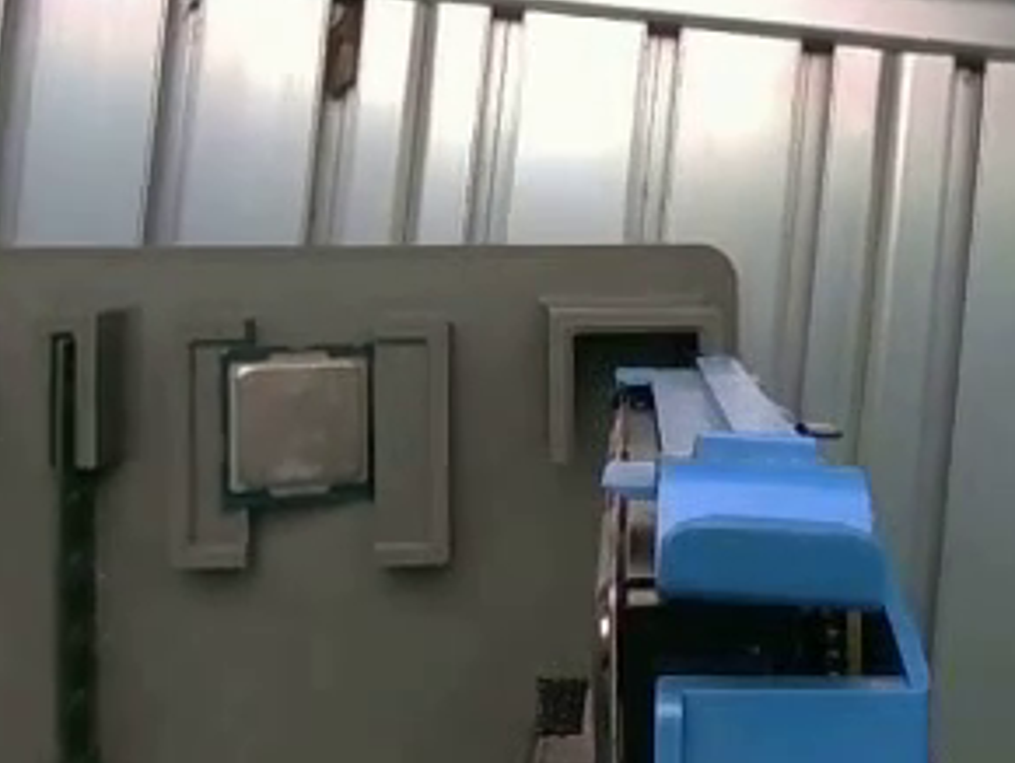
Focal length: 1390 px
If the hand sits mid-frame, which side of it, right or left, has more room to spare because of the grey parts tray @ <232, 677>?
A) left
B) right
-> B)
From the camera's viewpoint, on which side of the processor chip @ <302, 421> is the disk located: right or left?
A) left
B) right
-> B)
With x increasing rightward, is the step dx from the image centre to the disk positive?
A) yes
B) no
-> A)
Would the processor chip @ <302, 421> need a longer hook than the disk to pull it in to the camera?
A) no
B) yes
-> B)
